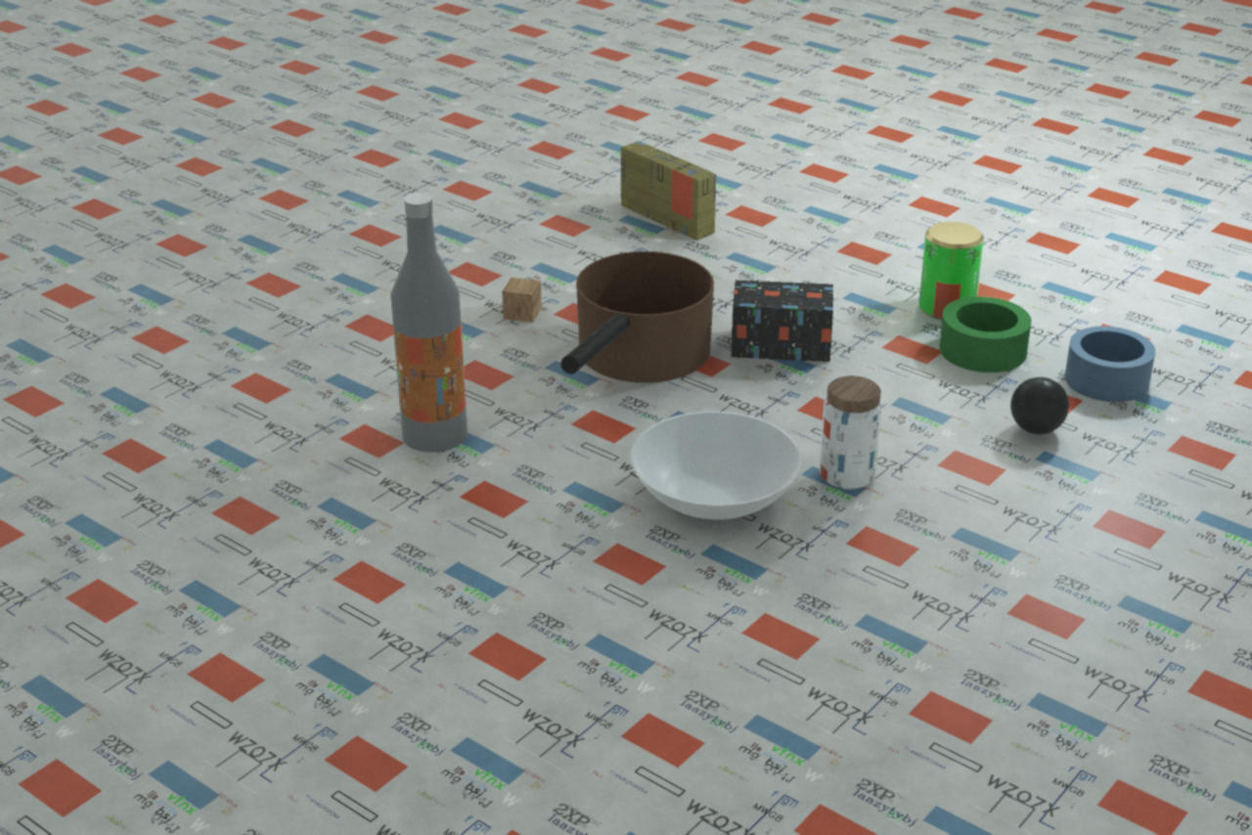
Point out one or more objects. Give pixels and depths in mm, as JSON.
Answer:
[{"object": "can", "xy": [950, 265], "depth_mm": 2240}, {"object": "pot", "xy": [642, 335], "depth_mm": 2118}]

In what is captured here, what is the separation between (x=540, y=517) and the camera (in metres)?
1.92

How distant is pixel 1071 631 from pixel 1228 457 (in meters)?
0.40

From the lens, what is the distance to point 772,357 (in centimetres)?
220.1

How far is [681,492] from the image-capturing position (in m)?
1.95

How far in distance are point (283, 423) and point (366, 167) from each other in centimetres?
73.1

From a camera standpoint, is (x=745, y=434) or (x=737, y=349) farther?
(x=737, y=349)

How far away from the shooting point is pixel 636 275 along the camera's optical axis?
2.26m

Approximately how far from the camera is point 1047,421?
2.02m

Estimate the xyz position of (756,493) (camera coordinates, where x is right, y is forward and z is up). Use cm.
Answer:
(14.4, 194.5, -8.3)

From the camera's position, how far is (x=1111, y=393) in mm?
2109

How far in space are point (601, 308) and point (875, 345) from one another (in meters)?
0.36

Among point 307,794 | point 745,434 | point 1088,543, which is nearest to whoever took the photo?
point 307,794

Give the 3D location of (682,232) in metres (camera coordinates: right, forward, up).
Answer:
(0.079, 2.500, 0.262)

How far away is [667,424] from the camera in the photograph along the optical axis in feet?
6.52

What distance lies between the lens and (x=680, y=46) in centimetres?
313.7

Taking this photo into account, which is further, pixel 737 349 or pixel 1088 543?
pixel 737 349

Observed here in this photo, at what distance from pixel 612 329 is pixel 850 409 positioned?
31.8 cm
